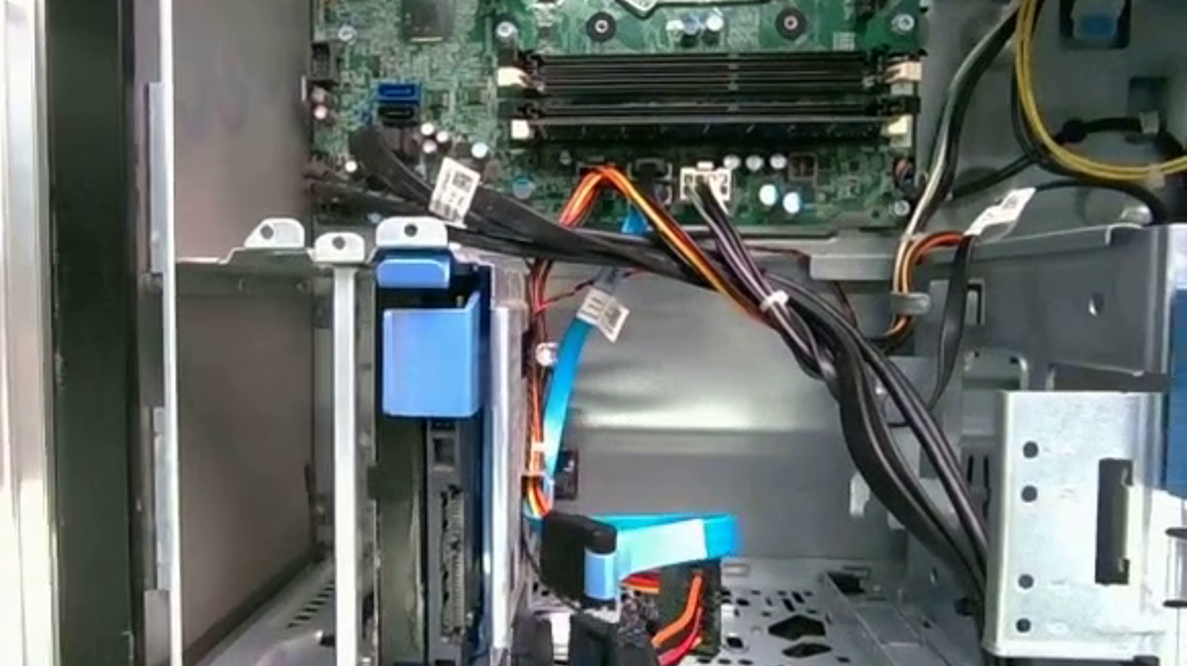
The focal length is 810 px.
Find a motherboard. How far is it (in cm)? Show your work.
Position in the image: (677, 11)
Opposite edges: (314, 28), (920, 35)
Size in pixels = sqrt((920 - 314)^2 + (35 - 28)^2) = 606 px
Actual size ≈ 24.3 cm
Distance from the camera = focal length * actual size / size in pixels = 810 * 24.3 / 606 = 32.5 cm
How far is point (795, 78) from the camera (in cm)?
31.2
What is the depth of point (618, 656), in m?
0.134
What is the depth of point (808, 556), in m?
0.344
